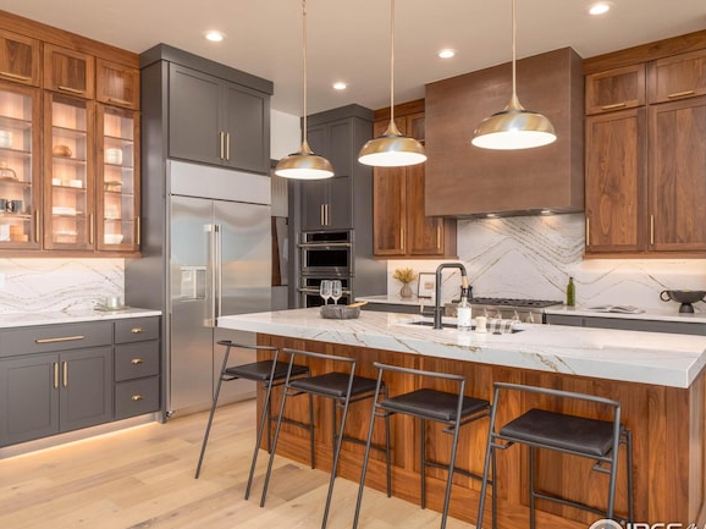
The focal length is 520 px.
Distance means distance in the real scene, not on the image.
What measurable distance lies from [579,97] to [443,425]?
3.11 metres

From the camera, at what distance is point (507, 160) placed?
450cm

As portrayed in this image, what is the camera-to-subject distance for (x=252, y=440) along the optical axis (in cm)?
370

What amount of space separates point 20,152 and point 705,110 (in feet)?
16.3

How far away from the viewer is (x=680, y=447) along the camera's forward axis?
1980 millimetres

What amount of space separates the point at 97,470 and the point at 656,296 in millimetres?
4345

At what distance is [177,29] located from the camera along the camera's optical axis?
390 cm

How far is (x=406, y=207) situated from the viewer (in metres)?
5.56

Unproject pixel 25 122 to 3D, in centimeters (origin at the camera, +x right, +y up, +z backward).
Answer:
(-237, 102, -376)

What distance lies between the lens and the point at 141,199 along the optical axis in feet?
14.3

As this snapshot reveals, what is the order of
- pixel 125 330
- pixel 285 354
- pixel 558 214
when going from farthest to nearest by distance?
1. pixel 558 214
2. pixel 125 330
3. pixel 285 354

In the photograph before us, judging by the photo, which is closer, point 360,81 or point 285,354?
point 285,354

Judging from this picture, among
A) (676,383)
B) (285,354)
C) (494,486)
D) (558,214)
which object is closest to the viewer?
(676,383)

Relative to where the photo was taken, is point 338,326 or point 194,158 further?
point 194,158

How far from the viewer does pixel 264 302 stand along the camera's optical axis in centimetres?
490

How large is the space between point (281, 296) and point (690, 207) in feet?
13.1

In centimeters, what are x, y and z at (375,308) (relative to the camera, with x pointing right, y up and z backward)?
(24, -47, -552)

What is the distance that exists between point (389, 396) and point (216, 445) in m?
1.48

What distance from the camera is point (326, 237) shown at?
589 centimetres

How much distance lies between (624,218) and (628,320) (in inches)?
33.8

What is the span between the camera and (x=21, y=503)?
2.73 metres

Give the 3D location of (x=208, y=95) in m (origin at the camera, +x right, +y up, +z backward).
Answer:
(-1.25, 1.45, -4.51)

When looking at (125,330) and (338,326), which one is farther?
(125,330)
